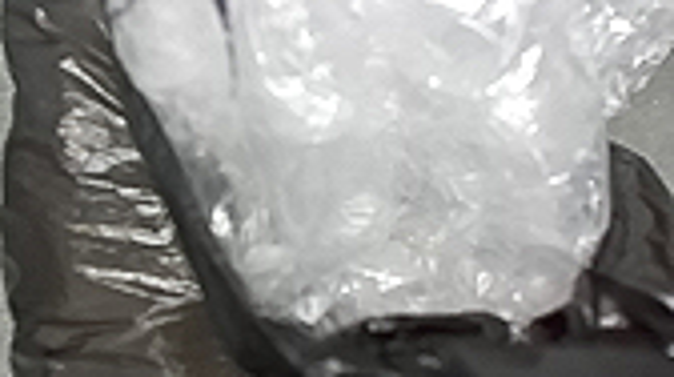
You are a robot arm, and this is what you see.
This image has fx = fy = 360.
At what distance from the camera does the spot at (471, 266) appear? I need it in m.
About 0.136 metres from the camera.
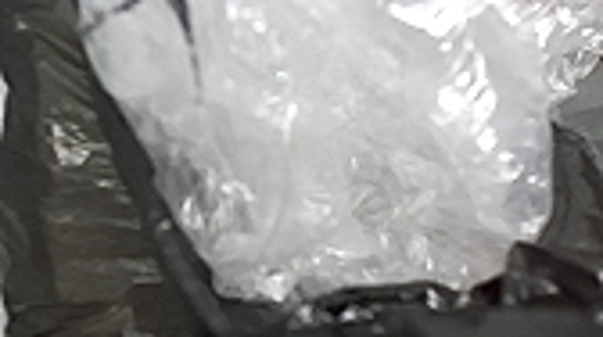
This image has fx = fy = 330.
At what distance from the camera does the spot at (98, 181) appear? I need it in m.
About 0.175 metres from the camera.
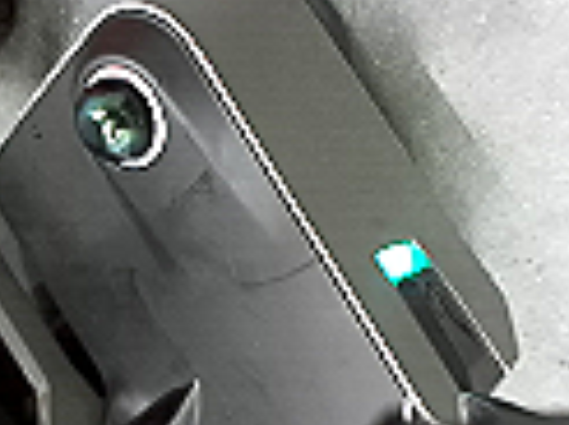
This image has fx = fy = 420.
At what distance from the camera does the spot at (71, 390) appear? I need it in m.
About 0.298 metres from the camera.
